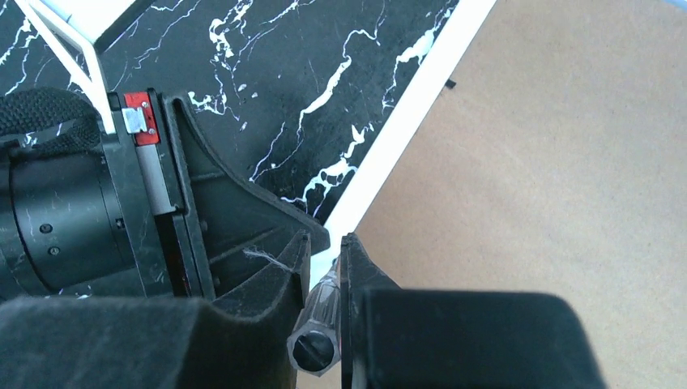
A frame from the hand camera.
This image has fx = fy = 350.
Tell me: the spot at (x=658, y=318) or the spot at (x=381, y=322), which is nearer the camera? spot at (x=381, y=322)
Tell me: the spot at (x=383, y=193) or the spot at (x=189, y=198), which is nearer the camera? spot at (x=189, y=198)
Tell me: the spot at (x=434, y=265) or the spot at (x=1, y=190), which is nearer the camera? spot at (x=1, y=190)
What's the 3D distance the spot at (x=593, y=144) to the spot at (x=383, y=193), in cm? Digits only. 12.0
Checking: how far is the spot at (x=593, y=144) from my camera right now, in cm? Digits only. 19.3
